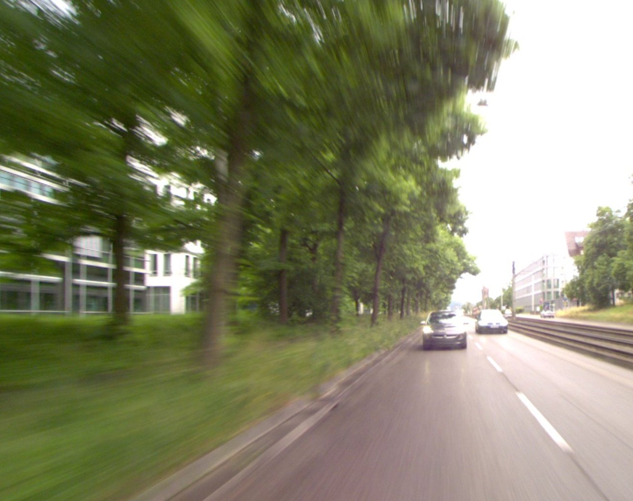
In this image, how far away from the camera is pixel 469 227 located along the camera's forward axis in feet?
67.9

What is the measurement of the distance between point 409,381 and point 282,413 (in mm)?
4301

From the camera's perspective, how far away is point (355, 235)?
17.2m

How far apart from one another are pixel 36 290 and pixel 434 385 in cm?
3086

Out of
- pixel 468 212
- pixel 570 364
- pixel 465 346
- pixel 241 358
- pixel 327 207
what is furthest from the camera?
pixel 468 212

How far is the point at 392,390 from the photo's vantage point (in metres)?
8.79

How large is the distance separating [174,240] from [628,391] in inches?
818

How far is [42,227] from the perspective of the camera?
700 inches

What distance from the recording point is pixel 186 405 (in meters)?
5.84

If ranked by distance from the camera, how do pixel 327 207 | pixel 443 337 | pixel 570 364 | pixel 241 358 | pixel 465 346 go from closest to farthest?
pixel 241 358
pixel 570 364
pixel 327 207
pixel 443 337
pixel 465 346

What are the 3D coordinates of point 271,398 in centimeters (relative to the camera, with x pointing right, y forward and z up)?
(-60, 692, -222)

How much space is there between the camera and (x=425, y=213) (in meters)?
18.9

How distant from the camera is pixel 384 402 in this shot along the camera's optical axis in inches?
311

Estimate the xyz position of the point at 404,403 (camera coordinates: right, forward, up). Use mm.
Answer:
(1552, 7561, -2675)

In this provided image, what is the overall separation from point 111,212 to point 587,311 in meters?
60.9

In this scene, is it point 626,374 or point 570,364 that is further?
point 570,364

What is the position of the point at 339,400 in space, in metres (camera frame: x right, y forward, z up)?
(0.44, 7.92, -2.67)

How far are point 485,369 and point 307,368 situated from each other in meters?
5.18

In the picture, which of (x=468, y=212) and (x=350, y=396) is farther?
(x=468, y=212)

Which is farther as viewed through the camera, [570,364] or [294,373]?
[570,364]

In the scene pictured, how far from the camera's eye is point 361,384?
9652 millimetres

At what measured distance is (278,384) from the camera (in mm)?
7464

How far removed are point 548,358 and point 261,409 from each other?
398 inches
